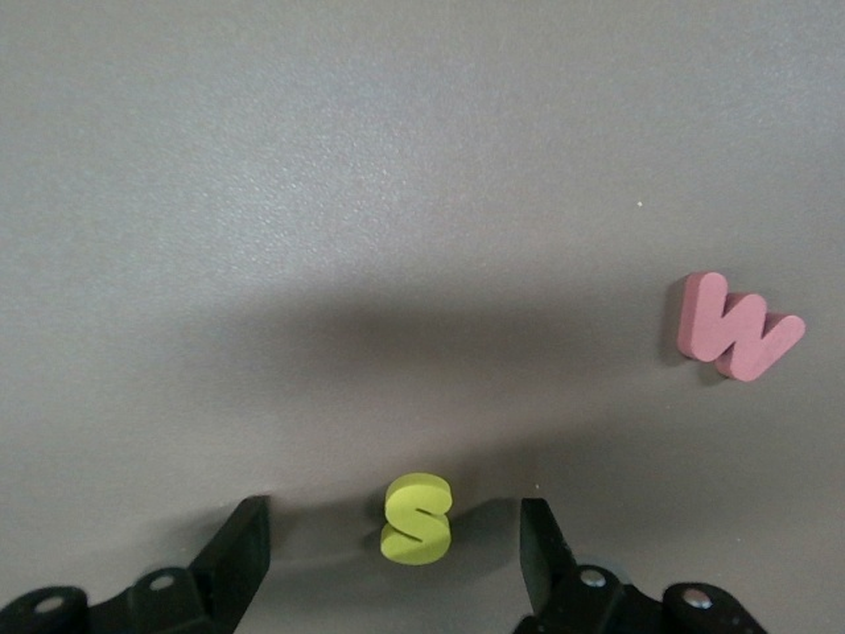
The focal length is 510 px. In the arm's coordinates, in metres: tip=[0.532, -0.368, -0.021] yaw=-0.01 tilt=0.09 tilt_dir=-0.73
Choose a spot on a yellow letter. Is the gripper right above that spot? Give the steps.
Yellow letter: pixel (417, 501)
Where the gripper would land: (394, 516)
Gap right in the picture ≈ 0.008 m
Gap up in the picture ≈ 0.014 m
Picture right, in the arm's axes = (cos(yaw), sin(yaw)) = (cos(-0.01), sin(-0.01)) = (1.000, -0.010)
Picture up, in the arm's axes = (-sin(yaw), cos(yaw)) = (0.010, 1.000)
Move = gap right × picture right + gap up × picture up = 0.008 × (1.000, -0.010) + 0.014 × (0.010, 1.000) = (0.008, 0.014) m
Target = tip + move = (0.532, -0.368) + (0.008, 0.014) = (0.540, -0.354) m
Length of the move = √(0.008² + 0.014²) = 0.016 m
Lined up (within 0.02 m)? 0.016 < 0.02, so yes
